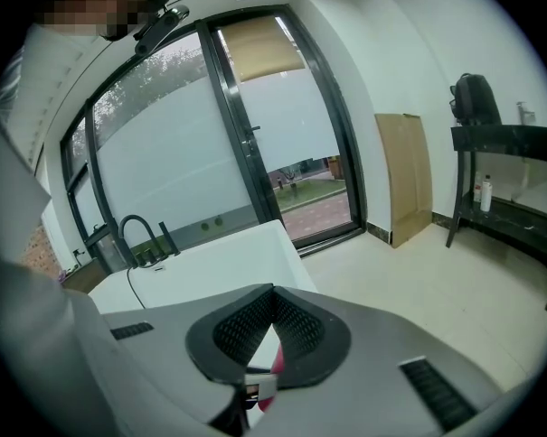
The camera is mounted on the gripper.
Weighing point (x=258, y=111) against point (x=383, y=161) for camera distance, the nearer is point (x=383, y=161).
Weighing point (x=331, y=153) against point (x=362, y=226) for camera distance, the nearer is point (x=331, y=153).
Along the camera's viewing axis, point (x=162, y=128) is eighty-one centimetres out.
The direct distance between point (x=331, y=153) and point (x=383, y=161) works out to forty-one centimetres.
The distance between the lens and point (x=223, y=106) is eighty-two centimetres.
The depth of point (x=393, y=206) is seventy-eight centimetres.
